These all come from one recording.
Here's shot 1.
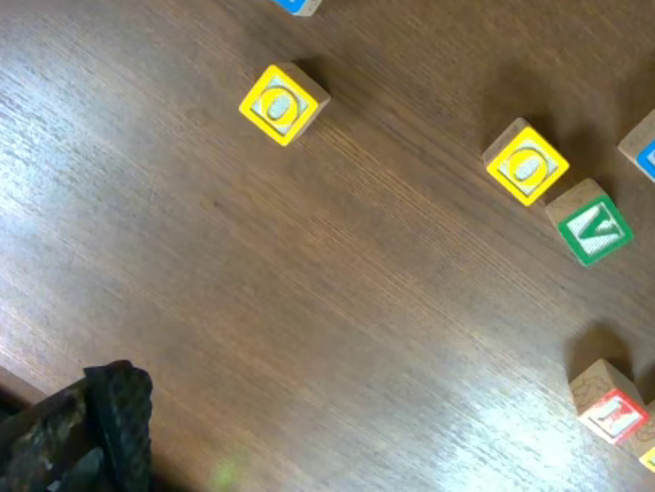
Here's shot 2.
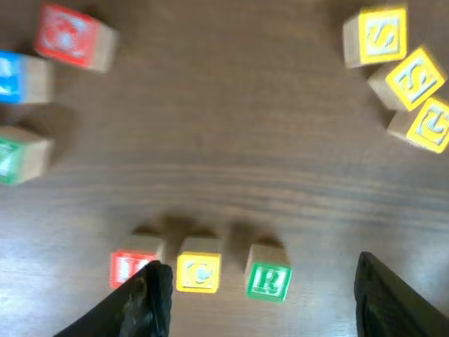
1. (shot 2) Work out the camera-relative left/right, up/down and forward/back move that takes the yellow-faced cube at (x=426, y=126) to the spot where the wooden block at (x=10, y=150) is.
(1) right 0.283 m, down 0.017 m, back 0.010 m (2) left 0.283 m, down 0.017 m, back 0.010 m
2
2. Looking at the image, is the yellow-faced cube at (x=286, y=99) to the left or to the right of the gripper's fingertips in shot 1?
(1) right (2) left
2
